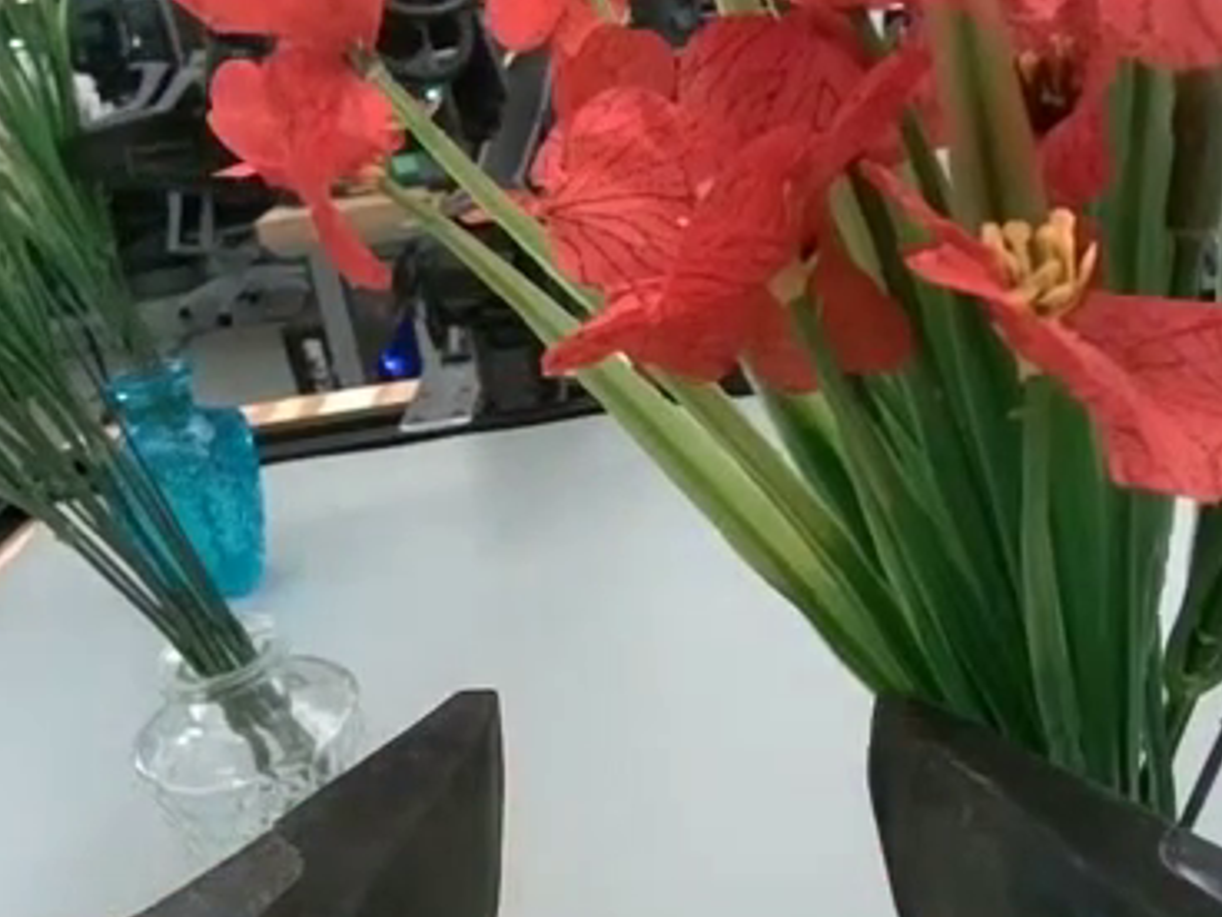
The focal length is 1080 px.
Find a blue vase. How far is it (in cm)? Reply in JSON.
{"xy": [190, 443], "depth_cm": 57.9}
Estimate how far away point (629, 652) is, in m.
0.505
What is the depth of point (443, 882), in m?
0.080
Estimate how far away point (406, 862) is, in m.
0.072
